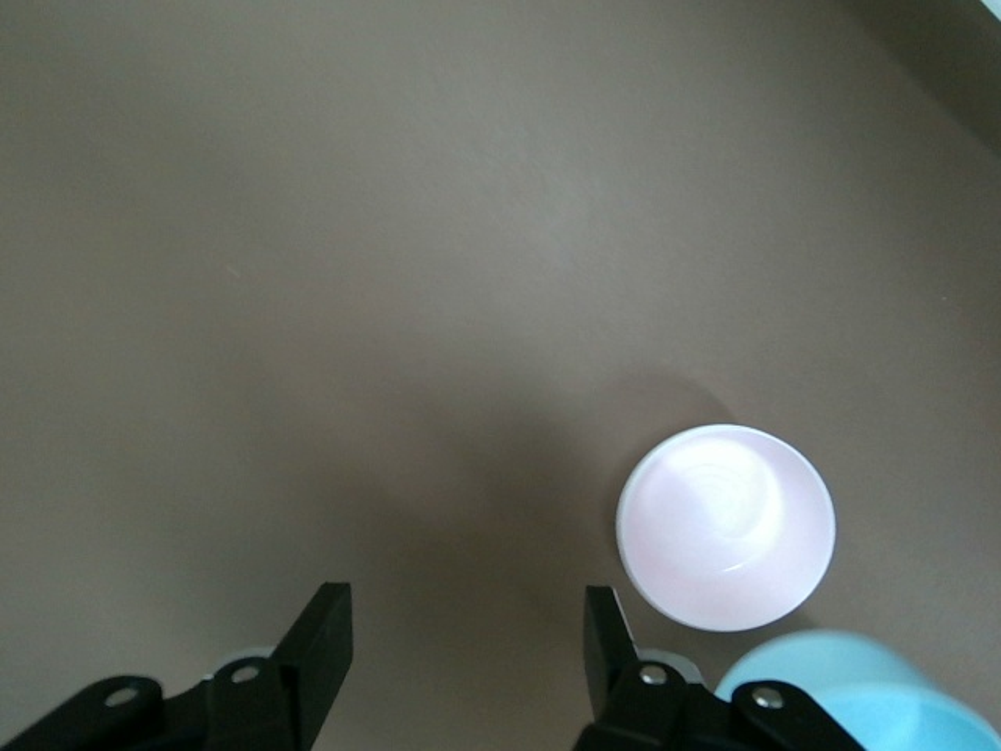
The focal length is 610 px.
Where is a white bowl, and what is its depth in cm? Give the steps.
Position in the image: (724, 524)
Endpoints: (617, 528), (834, 528)
Span in the image = 834 − 617 = 217 px
Real span ≈ 12.8 cm
Depth = focal length × real span ÷ span in the image = 610 × 12.8 ÷ 217 = 36.0 cm
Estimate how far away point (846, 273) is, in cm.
35.9
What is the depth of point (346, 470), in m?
0.40
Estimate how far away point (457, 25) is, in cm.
36.5
